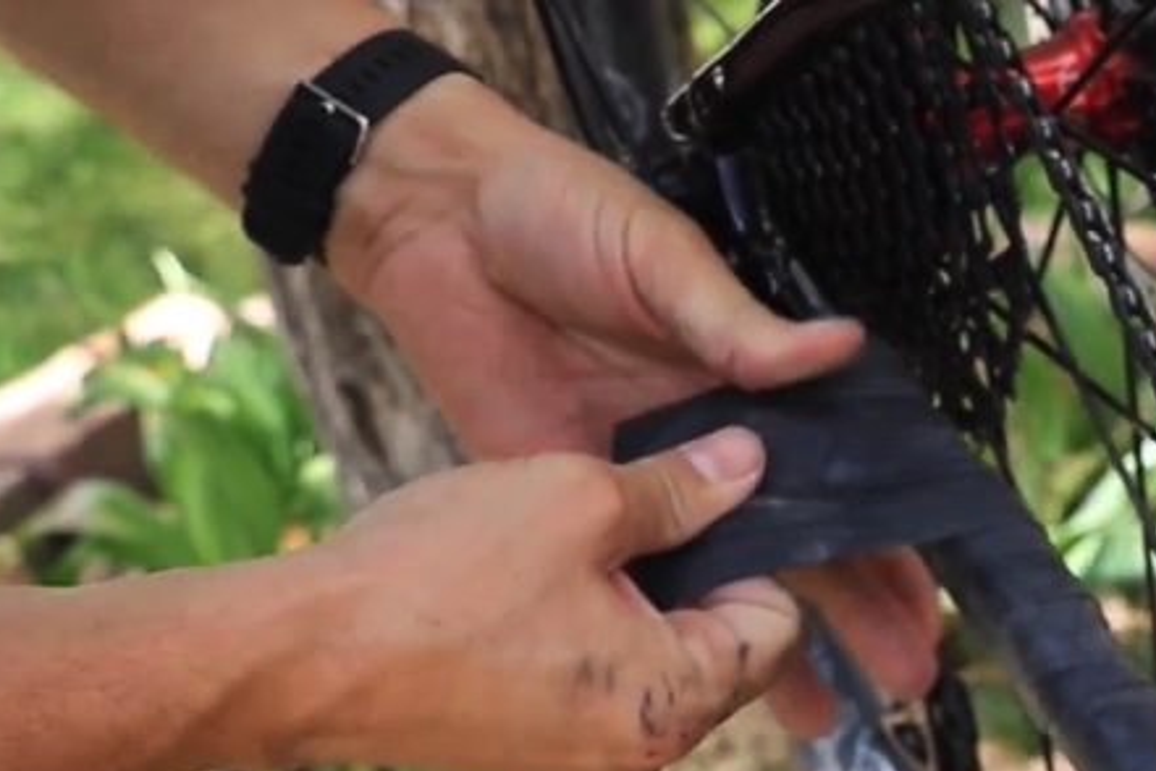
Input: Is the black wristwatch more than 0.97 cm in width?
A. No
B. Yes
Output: B
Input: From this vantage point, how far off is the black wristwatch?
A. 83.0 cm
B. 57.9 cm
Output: A
